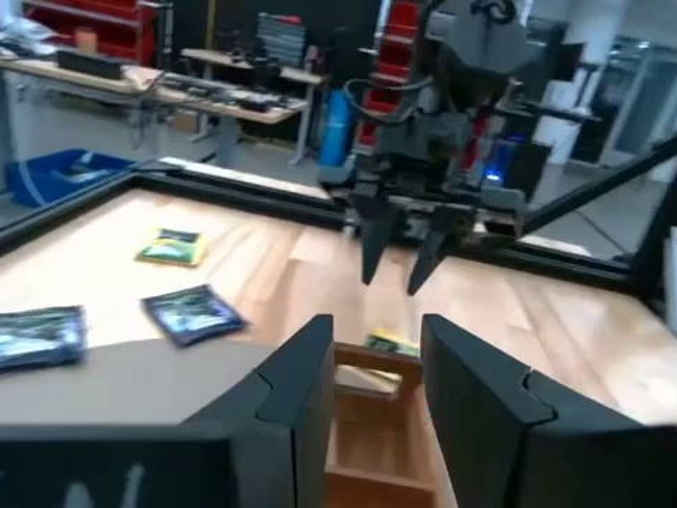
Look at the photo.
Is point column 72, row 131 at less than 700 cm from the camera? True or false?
True

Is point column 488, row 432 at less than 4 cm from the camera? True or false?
False

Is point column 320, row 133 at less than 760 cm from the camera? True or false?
True

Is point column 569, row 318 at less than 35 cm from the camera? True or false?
False

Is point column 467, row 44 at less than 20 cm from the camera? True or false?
False

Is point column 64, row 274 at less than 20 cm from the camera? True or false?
False

